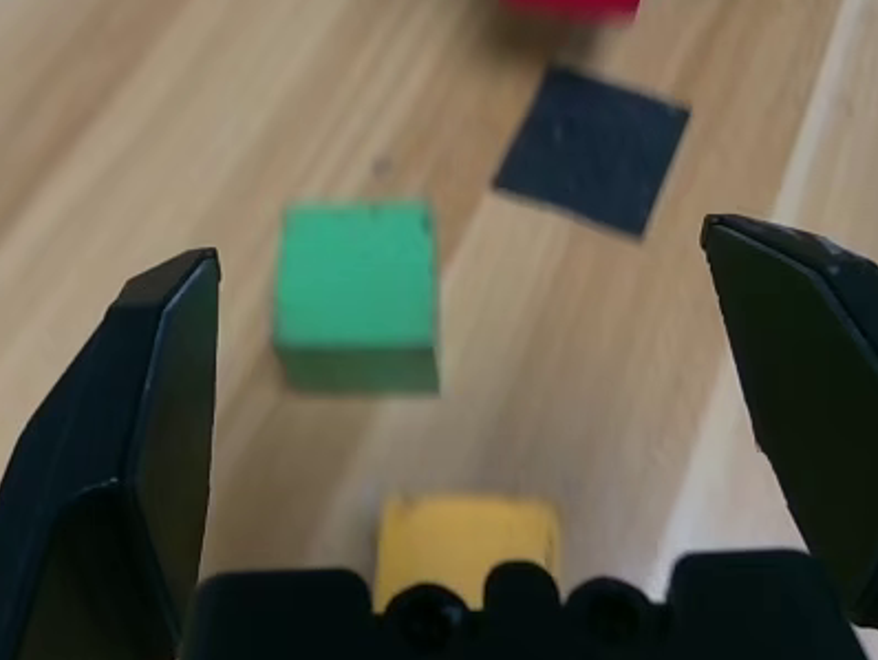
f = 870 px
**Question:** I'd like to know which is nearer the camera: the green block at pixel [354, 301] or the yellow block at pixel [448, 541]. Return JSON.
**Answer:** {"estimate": "yellow block"}

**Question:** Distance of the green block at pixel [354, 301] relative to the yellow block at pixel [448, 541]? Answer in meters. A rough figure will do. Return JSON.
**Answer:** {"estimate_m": 0.06}

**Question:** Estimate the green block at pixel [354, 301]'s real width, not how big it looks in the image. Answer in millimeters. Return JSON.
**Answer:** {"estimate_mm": 41}

